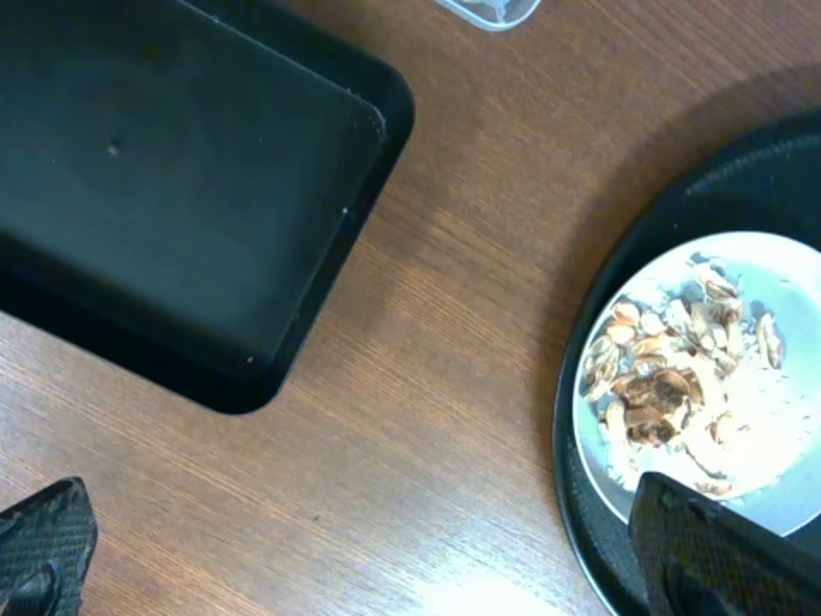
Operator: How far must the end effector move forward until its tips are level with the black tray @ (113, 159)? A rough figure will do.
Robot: 0.23m
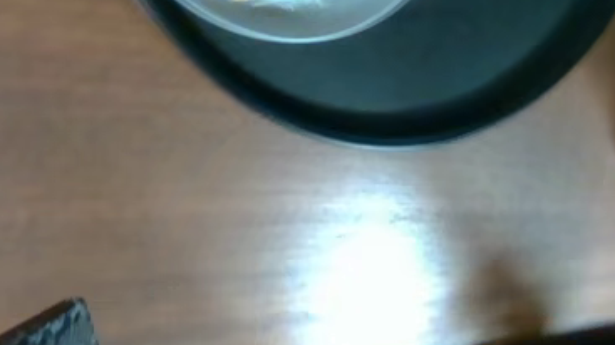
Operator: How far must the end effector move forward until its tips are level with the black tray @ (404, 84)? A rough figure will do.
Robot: 0.26m
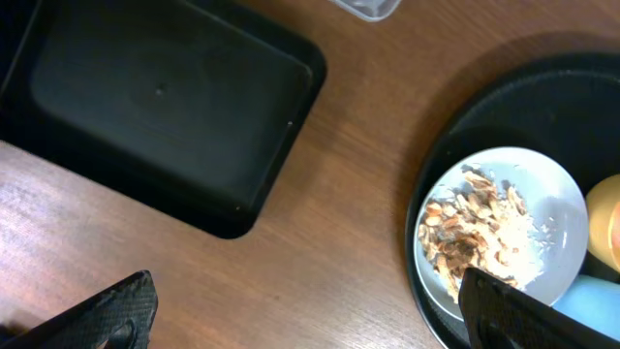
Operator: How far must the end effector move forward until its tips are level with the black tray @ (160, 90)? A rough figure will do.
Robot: 0.23m
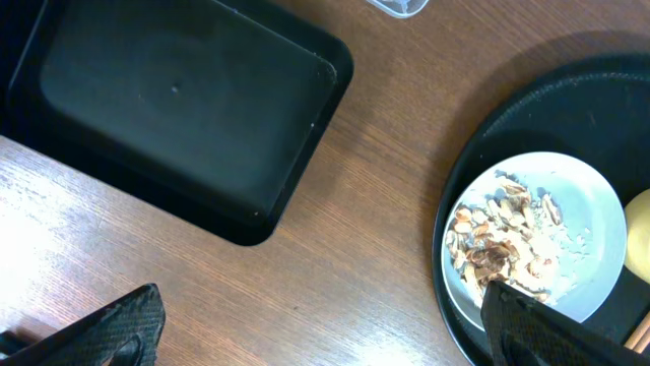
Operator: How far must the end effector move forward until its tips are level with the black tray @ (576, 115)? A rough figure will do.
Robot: 0.25m
